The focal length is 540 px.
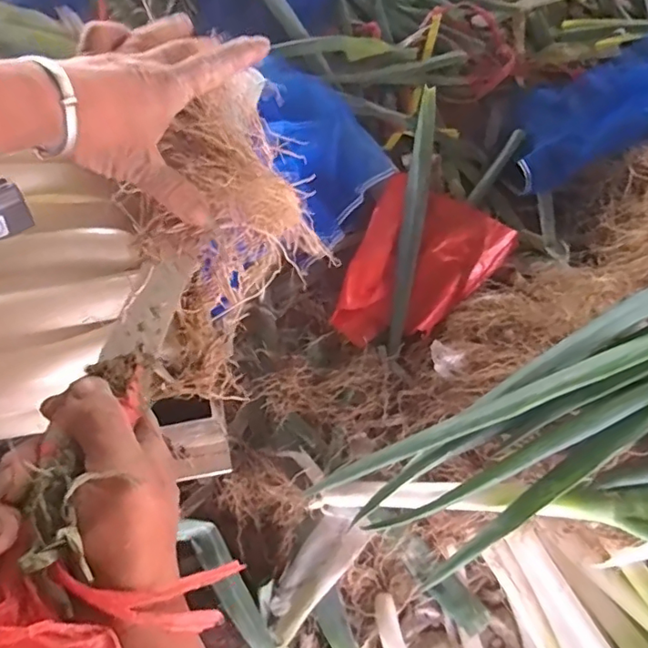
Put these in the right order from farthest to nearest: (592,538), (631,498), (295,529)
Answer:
1. (295,529)
2. (592,538)
3. (631,498)

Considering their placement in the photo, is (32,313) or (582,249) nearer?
(32,313)

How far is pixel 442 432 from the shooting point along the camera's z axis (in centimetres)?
51.1

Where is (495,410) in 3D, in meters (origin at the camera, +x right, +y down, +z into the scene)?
(0.159, 0.080, 0.506)

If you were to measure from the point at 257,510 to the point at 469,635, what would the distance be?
0.272m

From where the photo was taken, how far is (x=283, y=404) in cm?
65.1

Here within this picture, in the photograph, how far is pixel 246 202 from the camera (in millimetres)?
362

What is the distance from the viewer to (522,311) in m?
0.630

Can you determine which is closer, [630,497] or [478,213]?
[630,497]

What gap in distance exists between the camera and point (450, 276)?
2.368ft

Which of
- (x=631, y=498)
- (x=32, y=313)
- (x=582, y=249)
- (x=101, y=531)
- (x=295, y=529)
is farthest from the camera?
(x=582, y=249)

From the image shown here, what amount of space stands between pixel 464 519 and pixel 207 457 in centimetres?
30.2

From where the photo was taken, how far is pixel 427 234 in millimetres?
745

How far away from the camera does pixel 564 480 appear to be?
0.494m

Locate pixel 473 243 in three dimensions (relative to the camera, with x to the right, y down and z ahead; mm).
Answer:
(203, -109, 738)

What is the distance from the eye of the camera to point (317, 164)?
0.710 meters

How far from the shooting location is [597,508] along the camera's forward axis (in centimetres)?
49.4

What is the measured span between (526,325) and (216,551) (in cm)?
41.9

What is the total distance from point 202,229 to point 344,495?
368mm

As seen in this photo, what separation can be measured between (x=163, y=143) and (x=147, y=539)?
245 mm

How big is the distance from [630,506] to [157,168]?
47.9 cm

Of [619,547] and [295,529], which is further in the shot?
[295,529]

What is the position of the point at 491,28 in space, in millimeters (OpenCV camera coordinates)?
(270, -474, 874)
